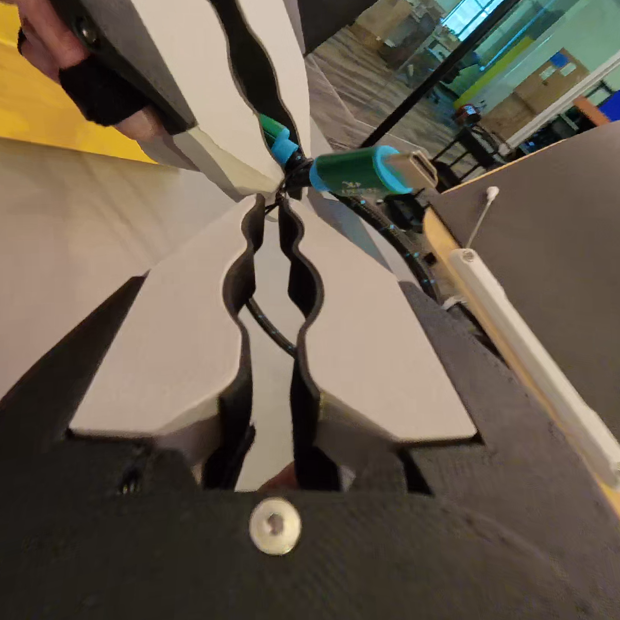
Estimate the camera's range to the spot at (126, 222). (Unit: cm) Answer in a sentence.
The range from the camera to the spot at (126, 222) is 37.3 cm.
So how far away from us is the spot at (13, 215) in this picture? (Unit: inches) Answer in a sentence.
From the viewpoint of this photo, the spot at (13, 215) is 11.8 in away.
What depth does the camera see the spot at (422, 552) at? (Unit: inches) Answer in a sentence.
The camera sees the spot at (422, 552) at a depth of 2.1 in.
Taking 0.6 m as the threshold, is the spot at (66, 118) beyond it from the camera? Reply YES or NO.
NO
